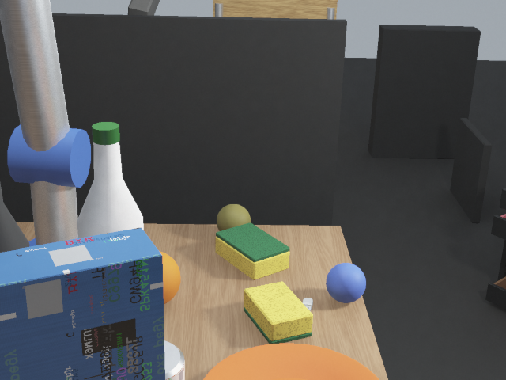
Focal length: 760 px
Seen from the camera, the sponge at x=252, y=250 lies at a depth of forty-five inches.
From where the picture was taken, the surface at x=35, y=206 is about forty-three inches away.
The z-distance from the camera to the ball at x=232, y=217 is forty-nine inches.
